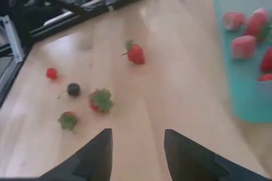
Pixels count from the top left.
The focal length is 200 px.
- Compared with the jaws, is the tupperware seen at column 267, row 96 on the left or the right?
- Measured against the claw, the tupperware seen at column 267, row 96 lies right.
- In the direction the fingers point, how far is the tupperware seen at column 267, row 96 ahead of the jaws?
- The approach depth from the fingertips to the tupperware seen at column 267, row 96 is about 7.8 centimetres.
